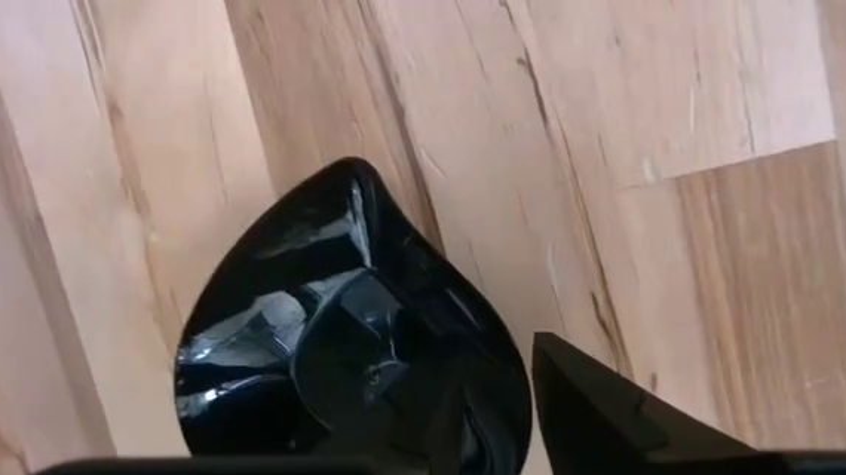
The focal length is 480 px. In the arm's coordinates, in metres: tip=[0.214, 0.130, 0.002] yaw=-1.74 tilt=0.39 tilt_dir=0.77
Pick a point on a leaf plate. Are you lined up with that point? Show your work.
Leaf plate: pixel (324, 334)
Going straight down, the gripper lands at: (515, 333)
Gap right in the image ≈ -0.040 m
Gap up in the image ≈ 0.002 m
Image right, in the arm's axes = (cos(yaw), sin(yaw)) = (cos(-1.74), sin(-1.74)) = (-0.168, -0.986)
Image up, in the arm's axes = (-sin(yaw), cos(yaw)) = (0.986, -0.168)
Move = gap right × image right + gap up × image up = -0.040 × (-0.168, -0.986) + 0.002 × (0.986, -0.168) = (0.009, 0.039) m
New position = tip + move = (0.214, 0.130) + (0.009, 0.039) = (0.223, 0.169) m
Distance to move = √(0.009² + 0.039²) = 0.040 m
Lined up (within 0.02 m)? 0.040 ≥ 0.02, so no
